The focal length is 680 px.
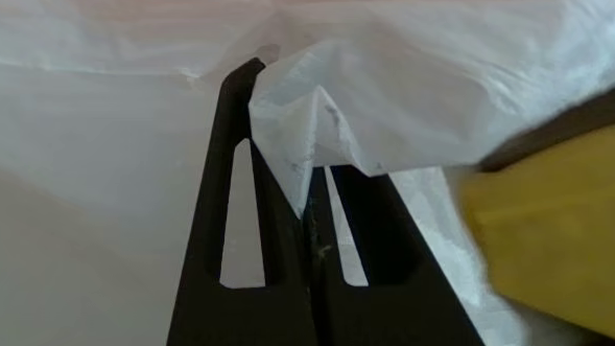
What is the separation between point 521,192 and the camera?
852 mm

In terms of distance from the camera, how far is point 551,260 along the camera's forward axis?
2.812 ft

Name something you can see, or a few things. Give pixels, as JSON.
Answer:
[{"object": "new bag", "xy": [136, 19]}]

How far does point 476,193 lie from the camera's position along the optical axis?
3.015ft

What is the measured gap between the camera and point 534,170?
83.3cm
